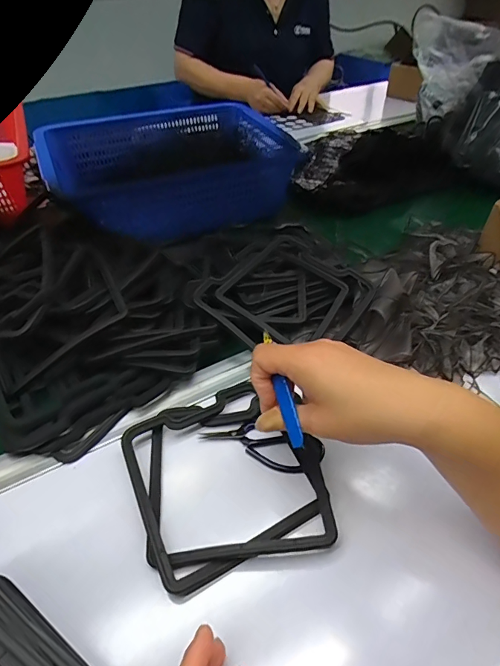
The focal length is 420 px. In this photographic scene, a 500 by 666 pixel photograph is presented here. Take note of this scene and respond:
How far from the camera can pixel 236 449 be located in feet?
1.301

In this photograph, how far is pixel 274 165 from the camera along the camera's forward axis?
28.39 inches

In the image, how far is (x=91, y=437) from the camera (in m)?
0.404

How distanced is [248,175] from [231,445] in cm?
47.0

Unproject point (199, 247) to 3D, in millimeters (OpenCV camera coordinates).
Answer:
(-66, -113, 553)

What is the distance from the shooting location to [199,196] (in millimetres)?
666

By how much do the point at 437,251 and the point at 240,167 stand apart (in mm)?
334

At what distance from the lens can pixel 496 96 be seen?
29.10 inches

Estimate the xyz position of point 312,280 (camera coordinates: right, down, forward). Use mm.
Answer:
(77, -65, 517)

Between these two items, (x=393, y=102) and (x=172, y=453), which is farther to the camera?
(x=393, y=102)

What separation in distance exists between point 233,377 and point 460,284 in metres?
0.308

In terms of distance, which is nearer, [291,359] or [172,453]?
[291,359]

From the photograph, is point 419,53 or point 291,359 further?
point 419,53

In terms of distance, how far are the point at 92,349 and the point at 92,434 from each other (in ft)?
0.308

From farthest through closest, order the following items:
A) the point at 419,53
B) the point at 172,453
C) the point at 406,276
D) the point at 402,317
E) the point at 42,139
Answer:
the point at 419,53, the point at 42,139, the point at 406,276, the point at 402,317, the point at 172,453

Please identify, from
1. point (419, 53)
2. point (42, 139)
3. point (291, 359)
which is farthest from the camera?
point (419, 53)

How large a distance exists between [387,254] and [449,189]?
313 mm

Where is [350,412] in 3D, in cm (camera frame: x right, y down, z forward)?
(6.8, 5.3, 28.3)

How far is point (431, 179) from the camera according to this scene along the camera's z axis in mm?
805

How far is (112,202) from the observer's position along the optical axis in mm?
639

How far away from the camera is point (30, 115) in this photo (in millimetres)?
2110

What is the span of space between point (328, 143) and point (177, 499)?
83.1 centimetres

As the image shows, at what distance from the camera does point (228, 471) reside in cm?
38.8
